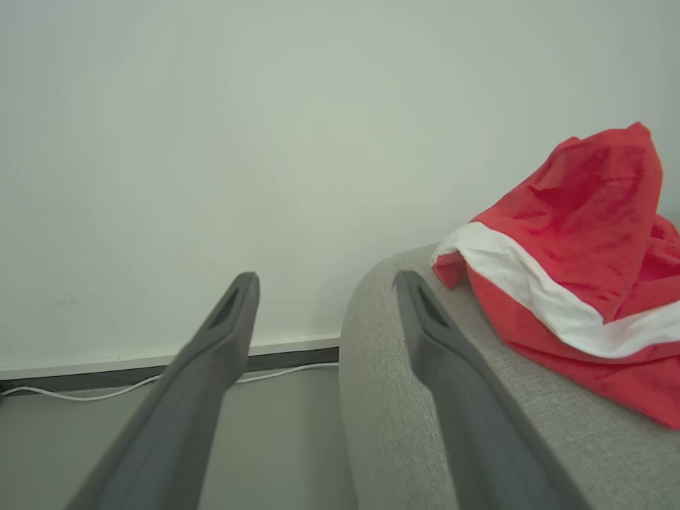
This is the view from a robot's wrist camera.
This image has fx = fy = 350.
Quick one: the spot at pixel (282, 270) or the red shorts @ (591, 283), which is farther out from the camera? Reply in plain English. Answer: In this photo, of the red shorts @ (591, 283) and the spot at pixel (282, 270), the more distant one is the spot at pixel (282, 270).
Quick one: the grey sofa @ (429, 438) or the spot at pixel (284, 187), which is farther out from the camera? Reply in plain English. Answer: In this photo, of the spot at pixel (284, 187) and the grey sofa @ (429, 438), the more distant one is the spot at pixel (284, 187).
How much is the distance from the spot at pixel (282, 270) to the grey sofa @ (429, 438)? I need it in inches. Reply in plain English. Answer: The estimated distance from the grey sofa @ (429, 438) to the spot at pixel (282, 270) is 15.0 inches.
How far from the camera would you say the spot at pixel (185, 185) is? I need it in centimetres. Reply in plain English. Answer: From the lens, the spot at pixel (185, 185) is about 47.1 centimetres away.
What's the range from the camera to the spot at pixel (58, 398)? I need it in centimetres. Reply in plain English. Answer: In camera coordinates, the spot at pixel (58, 398) has a depth of 60.5 centimetres.
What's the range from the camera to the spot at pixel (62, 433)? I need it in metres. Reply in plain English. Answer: In this image, the depth of the spot at pixel (62, 433) is roughly 0.543 metres.
